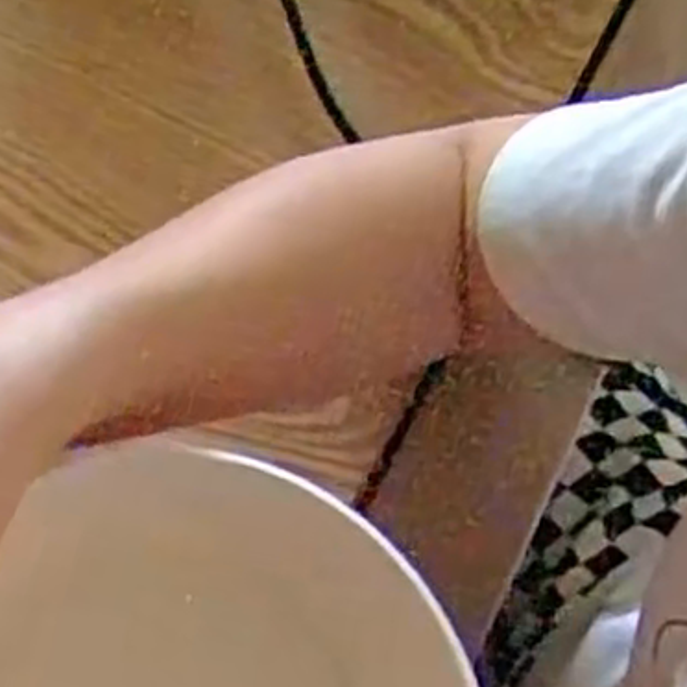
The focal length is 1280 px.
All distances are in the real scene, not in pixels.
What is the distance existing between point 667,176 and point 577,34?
8.25 inches

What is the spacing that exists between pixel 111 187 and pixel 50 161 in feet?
0.090

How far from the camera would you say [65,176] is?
1.652ft

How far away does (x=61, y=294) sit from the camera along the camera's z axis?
0.328 metres

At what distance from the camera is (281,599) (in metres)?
0.454

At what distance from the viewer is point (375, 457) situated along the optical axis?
1.586ft

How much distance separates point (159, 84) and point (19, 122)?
0.060 m

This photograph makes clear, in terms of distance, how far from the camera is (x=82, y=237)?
19.61 inches

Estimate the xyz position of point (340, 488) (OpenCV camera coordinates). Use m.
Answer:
(-0.002, 0.053, 0.488)

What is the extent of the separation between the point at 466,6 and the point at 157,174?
0.506 feet

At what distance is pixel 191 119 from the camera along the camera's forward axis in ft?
1.700

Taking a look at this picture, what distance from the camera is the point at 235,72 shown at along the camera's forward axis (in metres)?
0.528

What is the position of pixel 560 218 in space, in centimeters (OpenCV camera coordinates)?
(6.3, -3.7, 38.5)

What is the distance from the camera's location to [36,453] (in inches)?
12.47

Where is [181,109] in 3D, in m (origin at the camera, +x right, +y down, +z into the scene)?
(-0.066, -0.096, 0.519)

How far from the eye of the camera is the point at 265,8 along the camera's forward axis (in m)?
0.538
